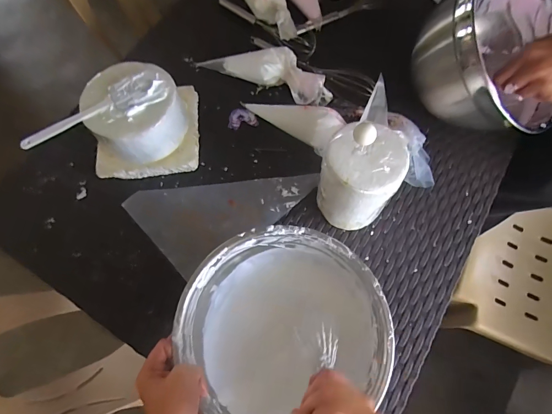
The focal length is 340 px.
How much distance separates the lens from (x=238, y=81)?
0.64 m

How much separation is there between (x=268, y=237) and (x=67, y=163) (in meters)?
0.41

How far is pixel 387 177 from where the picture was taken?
1.309 feet

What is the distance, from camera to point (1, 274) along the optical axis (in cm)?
131.3

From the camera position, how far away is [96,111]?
500 mm

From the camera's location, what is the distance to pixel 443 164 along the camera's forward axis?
566 mm

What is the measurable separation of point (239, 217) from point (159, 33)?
1.352 feet

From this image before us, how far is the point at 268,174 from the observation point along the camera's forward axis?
1.874 ft

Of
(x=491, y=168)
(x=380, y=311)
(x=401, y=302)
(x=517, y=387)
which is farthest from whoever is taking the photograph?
(x=517, y=387)

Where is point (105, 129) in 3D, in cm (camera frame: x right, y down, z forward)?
(-25.0, -11.4, 49.4)

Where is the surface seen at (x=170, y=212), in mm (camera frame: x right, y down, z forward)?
(-165, 8, 527)

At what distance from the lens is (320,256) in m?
0.46

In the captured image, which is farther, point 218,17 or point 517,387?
point 517,387

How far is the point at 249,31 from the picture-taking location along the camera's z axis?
715 millimetres

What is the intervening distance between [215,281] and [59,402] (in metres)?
0.41

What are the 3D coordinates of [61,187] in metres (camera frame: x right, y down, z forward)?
(-0.371, -0.034, 0.581)

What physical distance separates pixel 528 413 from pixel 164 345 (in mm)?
1114

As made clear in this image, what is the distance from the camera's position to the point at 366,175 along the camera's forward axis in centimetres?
39.9

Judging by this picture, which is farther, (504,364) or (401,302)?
(504,364)

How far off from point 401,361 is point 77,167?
0.61m

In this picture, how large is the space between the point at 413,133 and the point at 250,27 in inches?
16.55

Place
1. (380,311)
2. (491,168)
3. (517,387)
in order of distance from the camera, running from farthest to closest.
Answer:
(517,387), (491,168), (380,311)

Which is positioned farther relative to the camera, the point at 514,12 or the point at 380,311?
the point at 514,12
